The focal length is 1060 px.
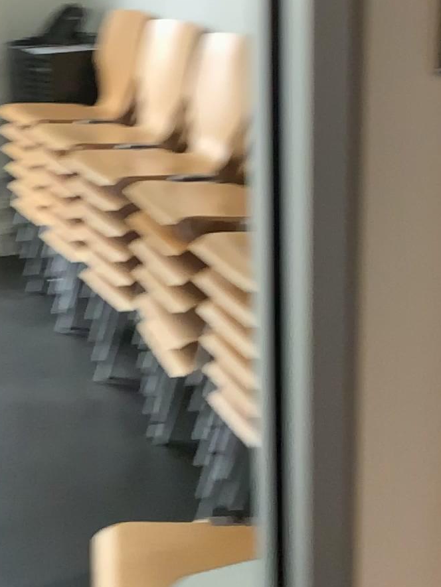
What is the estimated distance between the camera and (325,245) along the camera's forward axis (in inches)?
28.4

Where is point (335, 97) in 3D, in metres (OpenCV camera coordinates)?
(0.07, -0.13, 0.68)

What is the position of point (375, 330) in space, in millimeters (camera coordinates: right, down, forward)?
(112, 27, 768)

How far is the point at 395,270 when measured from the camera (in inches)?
29.8

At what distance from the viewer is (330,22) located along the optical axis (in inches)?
26.1

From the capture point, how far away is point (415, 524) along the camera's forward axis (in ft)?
2.74

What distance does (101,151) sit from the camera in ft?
7.44

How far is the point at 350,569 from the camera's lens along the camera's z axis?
0.82 meters

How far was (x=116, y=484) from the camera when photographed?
2705 mm

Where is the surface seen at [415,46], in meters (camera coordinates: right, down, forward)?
(0.13, -0.16, 0.70)

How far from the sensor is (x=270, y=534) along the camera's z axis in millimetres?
1337

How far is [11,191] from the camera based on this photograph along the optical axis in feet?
7.62
